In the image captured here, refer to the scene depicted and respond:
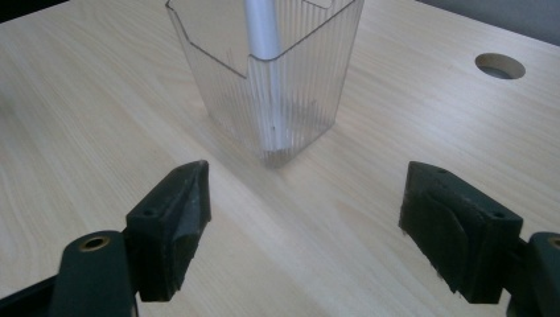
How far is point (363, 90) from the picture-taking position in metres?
0.297

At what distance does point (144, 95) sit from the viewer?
0.995 feet

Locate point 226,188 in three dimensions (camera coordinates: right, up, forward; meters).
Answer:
(-0.042, -0.024, 0.230)

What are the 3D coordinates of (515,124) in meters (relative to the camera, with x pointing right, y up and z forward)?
(0.218, 0.031, 0.262)

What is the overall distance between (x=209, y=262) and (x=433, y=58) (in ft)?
1.052

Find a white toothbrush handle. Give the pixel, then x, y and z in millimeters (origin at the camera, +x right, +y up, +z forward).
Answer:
(260,31), at (-14, 94, 212)

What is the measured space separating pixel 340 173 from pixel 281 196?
52mm

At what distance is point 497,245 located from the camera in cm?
6.5

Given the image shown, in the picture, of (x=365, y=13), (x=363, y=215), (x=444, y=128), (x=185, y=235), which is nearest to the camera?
(x=185, y=235)

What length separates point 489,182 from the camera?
22.6cm

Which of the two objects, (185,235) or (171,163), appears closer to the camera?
(185,235)

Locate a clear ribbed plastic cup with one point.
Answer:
[271, 73]

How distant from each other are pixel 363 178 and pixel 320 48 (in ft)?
0.360

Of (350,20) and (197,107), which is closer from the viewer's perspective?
(350,20)

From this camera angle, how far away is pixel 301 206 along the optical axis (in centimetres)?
21.8

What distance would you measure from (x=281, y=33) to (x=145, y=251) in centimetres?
22.9

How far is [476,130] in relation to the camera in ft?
0.852

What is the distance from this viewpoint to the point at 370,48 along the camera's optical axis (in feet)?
1.134

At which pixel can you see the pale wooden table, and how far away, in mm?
(85, 132), 273 mm

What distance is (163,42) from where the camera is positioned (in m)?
0.366
